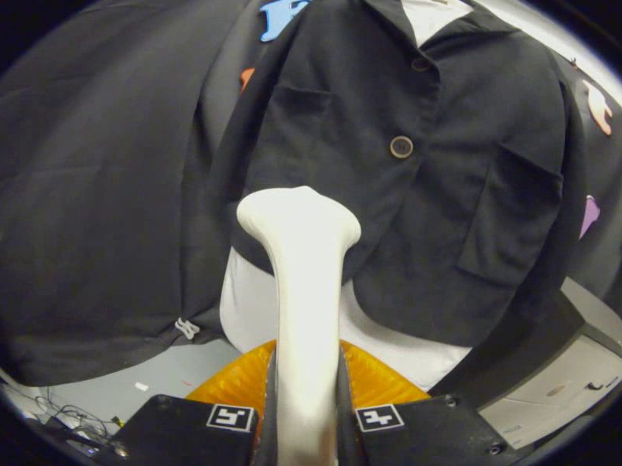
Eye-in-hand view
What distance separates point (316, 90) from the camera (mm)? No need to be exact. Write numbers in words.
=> Two hundred twenty-nine millimetres
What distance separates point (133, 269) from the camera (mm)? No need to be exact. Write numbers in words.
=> Seven hundred twenty-six millimetres
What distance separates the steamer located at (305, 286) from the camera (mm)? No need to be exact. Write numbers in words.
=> One hundred thirty millimetres
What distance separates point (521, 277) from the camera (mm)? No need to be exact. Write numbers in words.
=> One hundred eighty-two millimetres
